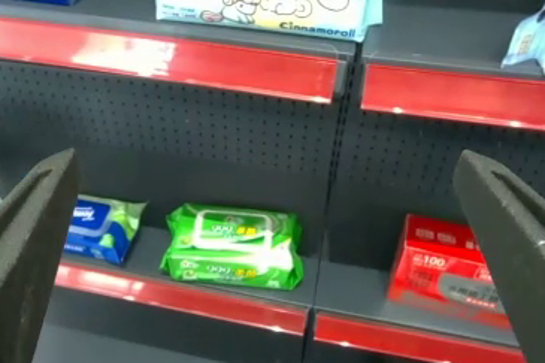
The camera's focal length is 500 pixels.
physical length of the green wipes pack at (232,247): 17.5 cm
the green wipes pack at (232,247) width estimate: 10.9 cm
